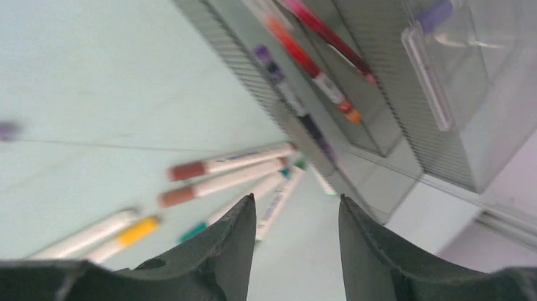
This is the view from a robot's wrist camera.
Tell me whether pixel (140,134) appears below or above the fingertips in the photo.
Above.
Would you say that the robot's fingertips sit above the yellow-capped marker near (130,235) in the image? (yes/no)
Yes.
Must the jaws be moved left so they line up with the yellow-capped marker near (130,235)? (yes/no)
Yes.
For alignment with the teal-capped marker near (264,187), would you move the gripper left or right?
Left.
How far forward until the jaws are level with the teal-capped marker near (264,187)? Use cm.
10.1 cm.
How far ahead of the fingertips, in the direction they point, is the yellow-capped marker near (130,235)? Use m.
0.038 m.
